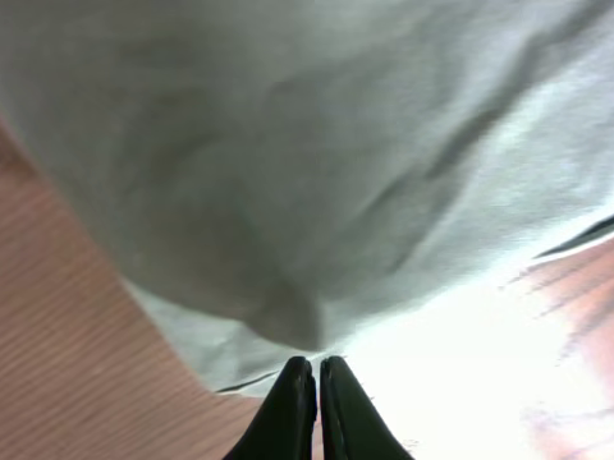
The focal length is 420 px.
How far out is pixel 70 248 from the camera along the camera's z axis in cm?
15.1

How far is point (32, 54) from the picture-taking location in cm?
12.5

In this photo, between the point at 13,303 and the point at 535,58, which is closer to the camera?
the point at 535,58

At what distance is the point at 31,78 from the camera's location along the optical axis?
5.03 inches

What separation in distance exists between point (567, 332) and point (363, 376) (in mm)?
88

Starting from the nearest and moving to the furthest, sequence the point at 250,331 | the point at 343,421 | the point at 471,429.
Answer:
1. the point at 343,421
2. the point at 250,331
3. the point at 471,429

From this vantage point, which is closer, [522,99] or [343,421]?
[343,421]

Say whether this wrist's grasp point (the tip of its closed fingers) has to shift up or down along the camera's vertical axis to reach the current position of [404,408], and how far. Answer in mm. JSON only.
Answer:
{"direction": "down", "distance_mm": 43}

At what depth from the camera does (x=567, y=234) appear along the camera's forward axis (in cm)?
14.9

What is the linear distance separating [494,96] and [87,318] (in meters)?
0.167

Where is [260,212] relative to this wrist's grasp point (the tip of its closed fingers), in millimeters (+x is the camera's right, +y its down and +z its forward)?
(-18, -40, 49)

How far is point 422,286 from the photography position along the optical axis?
0.151m

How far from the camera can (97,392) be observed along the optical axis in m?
0.170

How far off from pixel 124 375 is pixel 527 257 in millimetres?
164

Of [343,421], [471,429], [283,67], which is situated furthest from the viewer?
[471,429]

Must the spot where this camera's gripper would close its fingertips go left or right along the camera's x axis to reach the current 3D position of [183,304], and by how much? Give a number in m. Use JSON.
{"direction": "left", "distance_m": 0.046}

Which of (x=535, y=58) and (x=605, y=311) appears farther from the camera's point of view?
(x=605, y=311)

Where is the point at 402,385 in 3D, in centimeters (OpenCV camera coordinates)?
(4.0, 6.6, 17.4)

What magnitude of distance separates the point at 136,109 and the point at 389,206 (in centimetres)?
8.8

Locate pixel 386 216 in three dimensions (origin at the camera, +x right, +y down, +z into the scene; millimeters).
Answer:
(28, -5, 144)

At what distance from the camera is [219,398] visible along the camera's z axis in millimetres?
174

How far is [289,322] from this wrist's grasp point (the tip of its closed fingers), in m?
0.059

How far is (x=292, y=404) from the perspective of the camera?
72mm

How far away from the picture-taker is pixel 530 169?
0.142 metres

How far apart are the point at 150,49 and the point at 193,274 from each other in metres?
0.074

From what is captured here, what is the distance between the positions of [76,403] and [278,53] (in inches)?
6.20

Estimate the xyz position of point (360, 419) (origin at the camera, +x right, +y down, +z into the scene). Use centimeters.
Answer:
(0.8, 3.0, 6.6)
